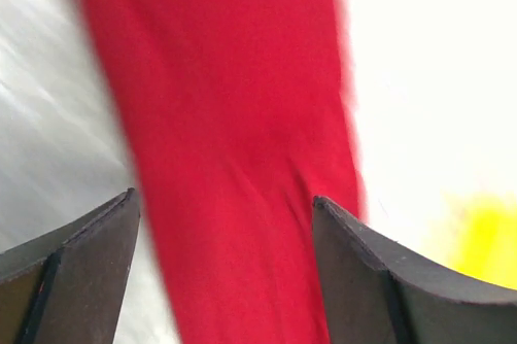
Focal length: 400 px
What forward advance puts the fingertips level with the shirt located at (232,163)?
129 millimetres
